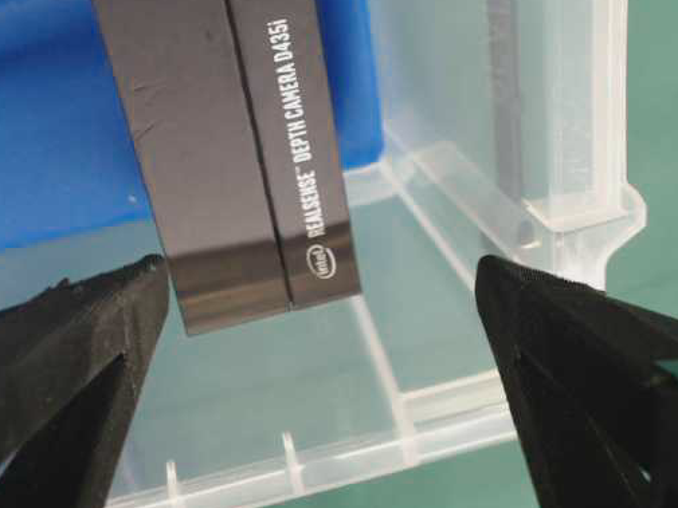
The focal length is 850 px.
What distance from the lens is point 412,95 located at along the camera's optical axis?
0.307 meters

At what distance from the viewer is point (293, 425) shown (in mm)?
228

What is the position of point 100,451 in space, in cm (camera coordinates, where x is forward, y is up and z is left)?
(13.9, -3.2, 3.9)

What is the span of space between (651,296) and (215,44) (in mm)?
302

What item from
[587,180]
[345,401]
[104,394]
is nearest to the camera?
[104,394]

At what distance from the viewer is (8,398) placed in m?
0.108

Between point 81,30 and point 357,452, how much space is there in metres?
0.171

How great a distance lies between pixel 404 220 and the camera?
1.005 feet

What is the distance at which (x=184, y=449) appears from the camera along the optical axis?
22.5cm

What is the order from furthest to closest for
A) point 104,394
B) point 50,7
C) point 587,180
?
point 50,7 → point 587,180 → point 104,394

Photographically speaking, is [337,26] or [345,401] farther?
[337,26]

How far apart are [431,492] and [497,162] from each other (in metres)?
0.270

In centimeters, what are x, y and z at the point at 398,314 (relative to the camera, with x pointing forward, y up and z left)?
(26.4, -1.9, -1.8)

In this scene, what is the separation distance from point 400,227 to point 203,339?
83 millimetres

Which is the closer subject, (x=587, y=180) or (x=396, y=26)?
(x=587, y=180)

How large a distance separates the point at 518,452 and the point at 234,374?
0.257 metres

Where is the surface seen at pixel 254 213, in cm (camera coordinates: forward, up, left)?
(23.2, 1.1, 2.3)

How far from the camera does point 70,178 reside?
0.307 meters

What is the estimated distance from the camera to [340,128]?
322mm

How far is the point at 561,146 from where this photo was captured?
0.195 m

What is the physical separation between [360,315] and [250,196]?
0.190ft

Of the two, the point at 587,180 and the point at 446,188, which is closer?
the point at 587,180

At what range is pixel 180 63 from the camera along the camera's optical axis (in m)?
0.210
